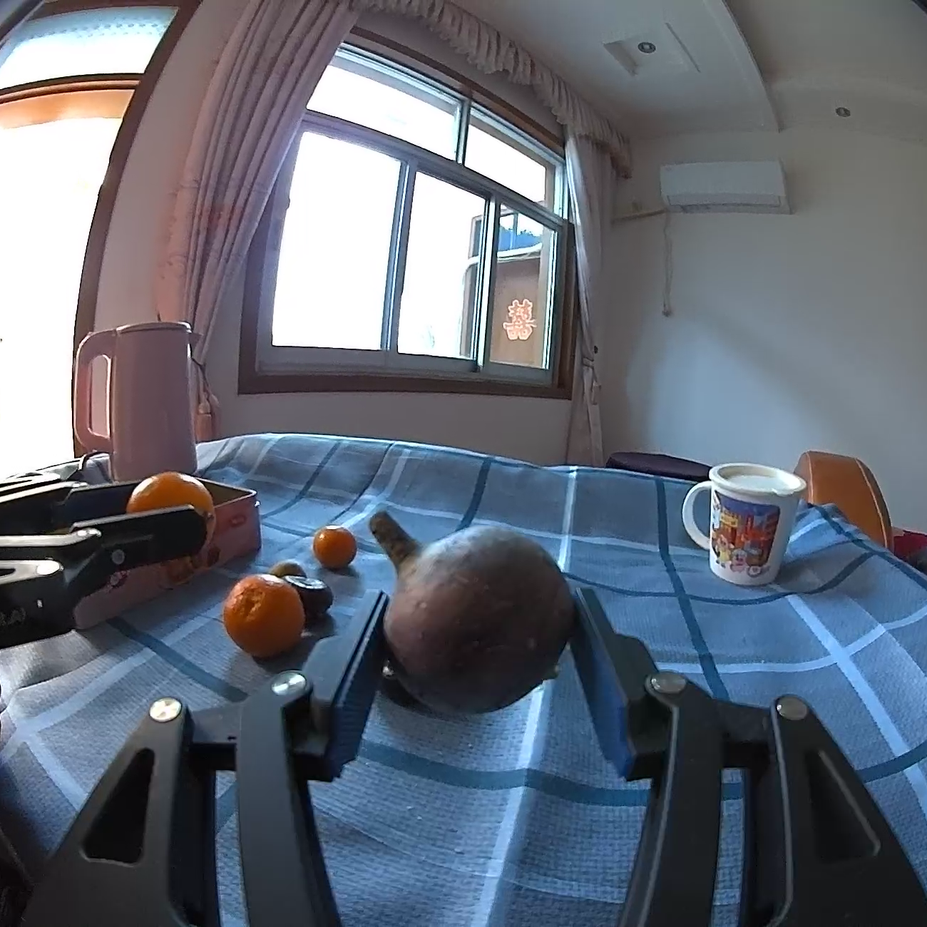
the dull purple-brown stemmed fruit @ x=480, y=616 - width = 4.4cm.
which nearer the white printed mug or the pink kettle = The white printed mug.
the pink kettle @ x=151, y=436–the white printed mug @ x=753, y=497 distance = 68.2cm.
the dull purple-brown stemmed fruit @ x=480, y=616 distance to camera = 8.9cm.
